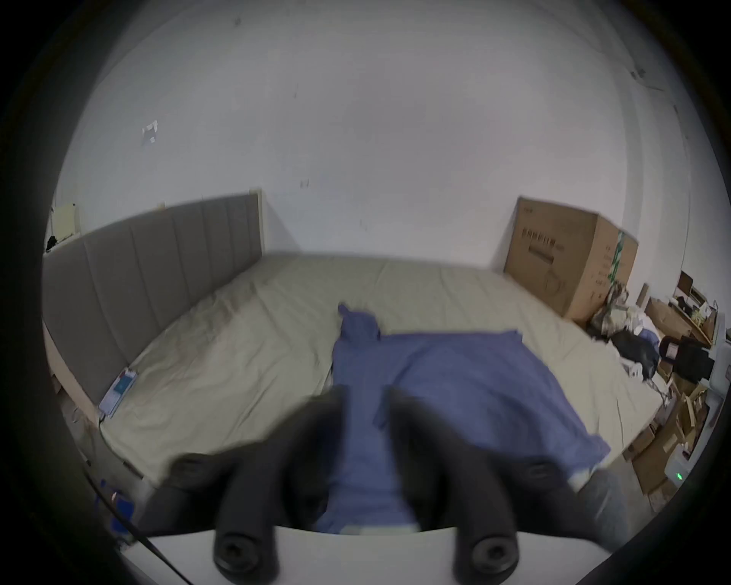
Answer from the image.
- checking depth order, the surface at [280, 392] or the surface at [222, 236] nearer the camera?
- The surface at [280, 392].
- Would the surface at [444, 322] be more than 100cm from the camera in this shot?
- No.
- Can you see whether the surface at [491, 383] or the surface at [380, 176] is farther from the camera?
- The surface at [380, 176].
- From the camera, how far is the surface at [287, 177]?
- 101.4cm.
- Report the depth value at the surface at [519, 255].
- 105.5cm.
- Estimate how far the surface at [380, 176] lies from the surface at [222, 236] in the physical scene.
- 81.0cm.
